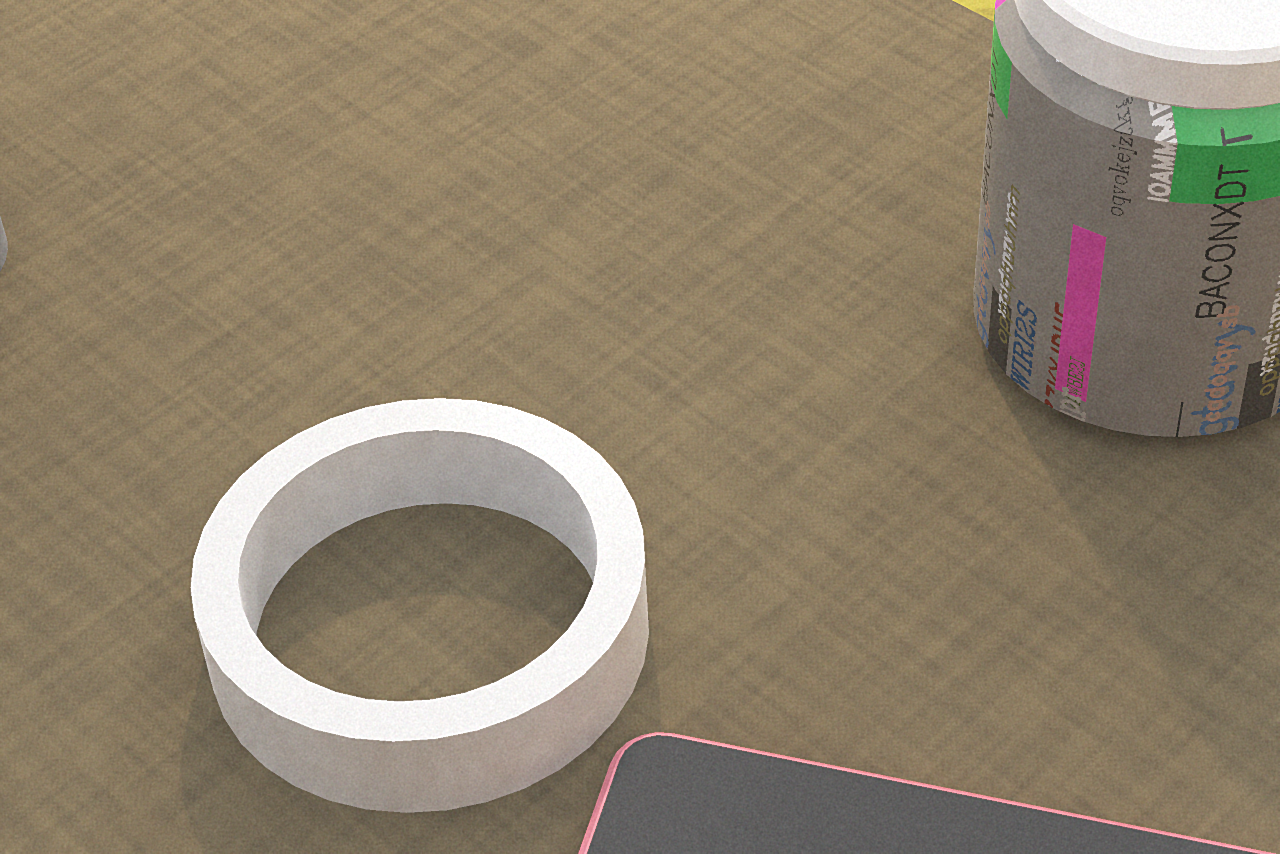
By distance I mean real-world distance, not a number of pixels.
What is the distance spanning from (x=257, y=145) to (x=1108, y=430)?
0.239 m

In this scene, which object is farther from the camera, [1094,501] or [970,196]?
[970,196]

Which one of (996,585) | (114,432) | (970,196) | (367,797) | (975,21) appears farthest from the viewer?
(975,21)

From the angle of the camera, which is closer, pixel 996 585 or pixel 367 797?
pixel 367 797

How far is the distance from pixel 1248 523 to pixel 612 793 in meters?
0.160

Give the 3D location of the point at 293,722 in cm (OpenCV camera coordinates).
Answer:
(-6.9, 5.9, 50.3)

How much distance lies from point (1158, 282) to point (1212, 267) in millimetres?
12

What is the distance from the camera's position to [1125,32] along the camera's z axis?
1.662 feet

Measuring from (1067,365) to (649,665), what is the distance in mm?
118

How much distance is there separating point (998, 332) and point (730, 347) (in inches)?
2.58

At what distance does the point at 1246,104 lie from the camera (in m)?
0.509

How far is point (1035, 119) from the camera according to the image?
0.532 metres

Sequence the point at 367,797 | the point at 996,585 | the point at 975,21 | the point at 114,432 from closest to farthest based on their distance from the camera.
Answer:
the point at 367,797 < the point at 996,585 < the point at 114,432 < the point at 975,21

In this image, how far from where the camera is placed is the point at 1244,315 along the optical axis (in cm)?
54.7

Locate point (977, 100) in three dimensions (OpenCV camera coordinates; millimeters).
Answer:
(90, -87, 670)

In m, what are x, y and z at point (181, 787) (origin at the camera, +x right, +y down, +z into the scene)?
(-0.095, 0.075, 0.522)

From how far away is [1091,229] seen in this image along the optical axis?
1.765 ft

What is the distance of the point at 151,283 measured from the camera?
0.632 metres

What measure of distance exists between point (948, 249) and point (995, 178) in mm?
69

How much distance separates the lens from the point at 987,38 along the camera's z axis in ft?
2.258

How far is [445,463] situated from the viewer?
1.855ft

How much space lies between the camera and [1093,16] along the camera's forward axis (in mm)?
511
